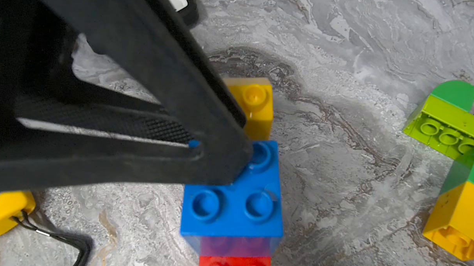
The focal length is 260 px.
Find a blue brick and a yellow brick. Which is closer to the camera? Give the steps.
Blue brick: pixel (234, 212), depth ≈ 8.0 cm
Yellow brick: pixel (467, 224), depth ≈ 17.9 cm
Comparison: 8.0 < 17.9
Closer to the camera: blue brick
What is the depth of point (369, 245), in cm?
20.7
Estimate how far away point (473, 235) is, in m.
0.176
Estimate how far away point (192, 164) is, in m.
0.073
